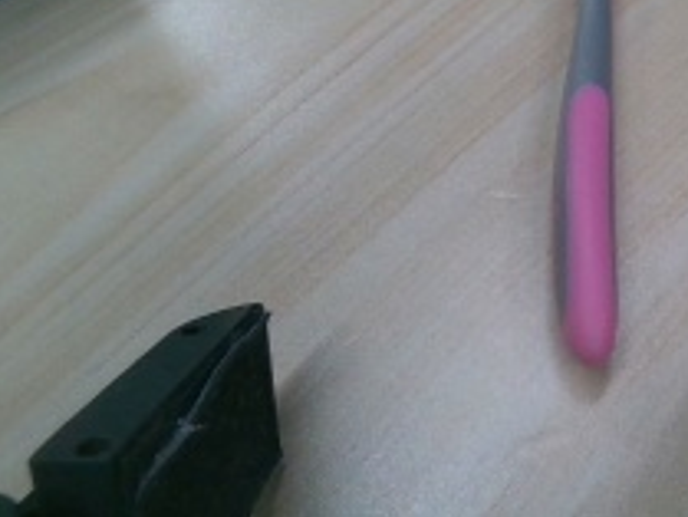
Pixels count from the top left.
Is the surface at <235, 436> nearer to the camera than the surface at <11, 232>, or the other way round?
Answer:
the surface at <235, 436>
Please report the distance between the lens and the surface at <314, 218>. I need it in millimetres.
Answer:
126 millimetres
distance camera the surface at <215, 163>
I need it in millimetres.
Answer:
136 millimetres
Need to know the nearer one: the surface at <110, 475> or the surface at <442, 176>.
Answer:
the surface at <110, 475>
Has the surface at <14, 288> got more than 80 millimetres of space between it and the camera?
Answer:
yes
